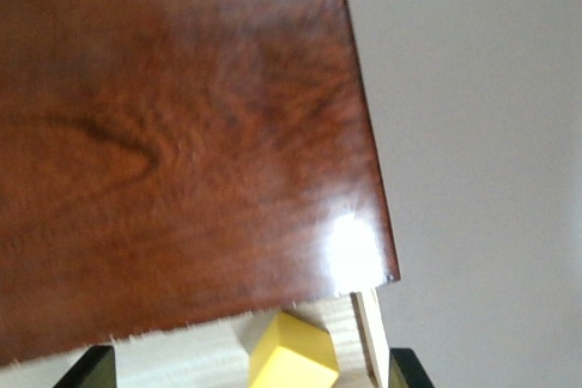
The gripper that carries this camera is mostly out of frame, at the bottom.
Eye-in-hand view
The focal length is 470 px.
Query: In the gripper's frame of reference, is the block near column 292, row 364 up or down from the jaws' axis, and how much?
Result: It's 68 mm down in the gripper's frame.
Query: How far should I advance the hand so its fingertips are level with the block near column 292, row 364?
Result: Roughly 152 mm ahead of the tips.
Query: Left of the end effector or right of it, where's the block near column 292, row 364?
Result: I'm going with right.
